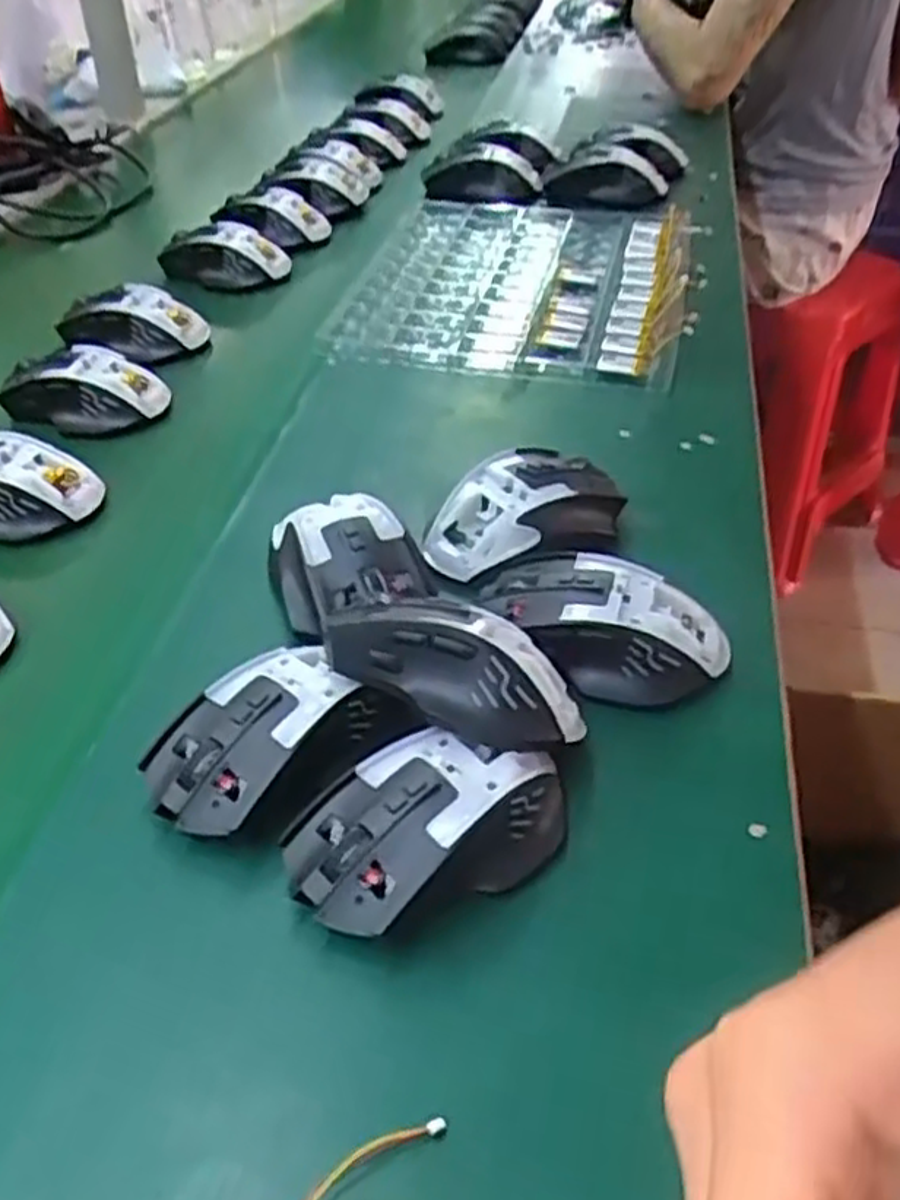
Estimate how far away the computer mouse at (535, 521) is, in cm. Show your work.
Edge pixels: (421, 546), (625, 497)
Real size: about 11.2 cm
Apparent size = sqrt((625 - 421)^2 + (546 - 497)^2) = 210 px
Focal length: about 960 px
Distance from the camera = focal length * real size / apparent size = 960 * 11.2 / 210 = 51.2 cm
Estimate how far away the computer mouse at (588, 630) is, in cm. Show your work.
Edge pixels: (539, 558), (692, 697)
Real size: about 9.6 cm
Apparent size = sqrt((692 - 539)^2 + (697 - 558)^2) = 207 px
Distance from the camera = focal length * real size / apparent size = 960 * 9.6 / 207 = 44.5 cm
